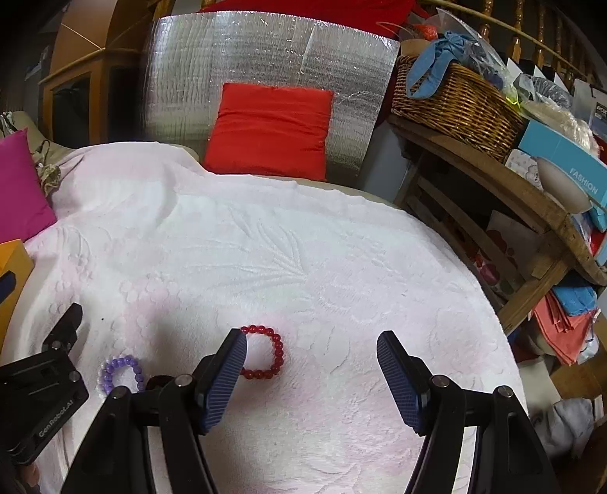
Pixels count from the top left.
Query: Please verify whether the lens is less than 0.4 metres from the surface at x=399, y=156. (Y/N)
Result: N
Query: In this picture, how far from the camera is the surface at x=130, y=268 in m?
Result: approx. 0.275 metres
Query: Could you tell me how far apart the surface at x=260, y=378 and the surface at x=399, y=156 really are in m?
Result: approx. 1.043 metres
